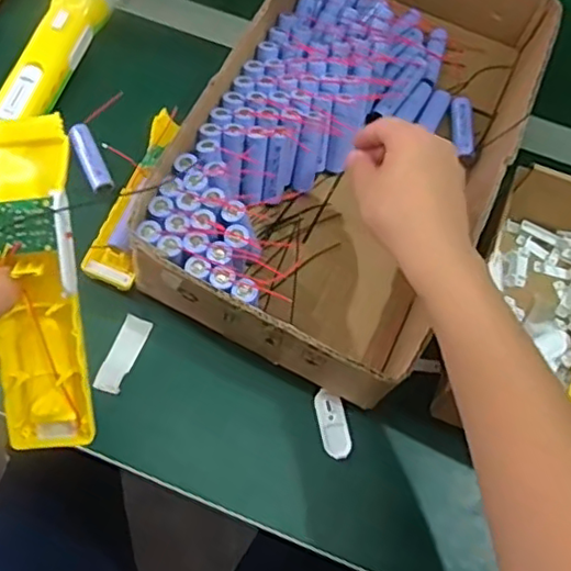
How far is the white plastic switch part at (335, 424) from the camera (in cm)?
48.3
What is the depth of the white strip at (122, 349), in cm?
49.4
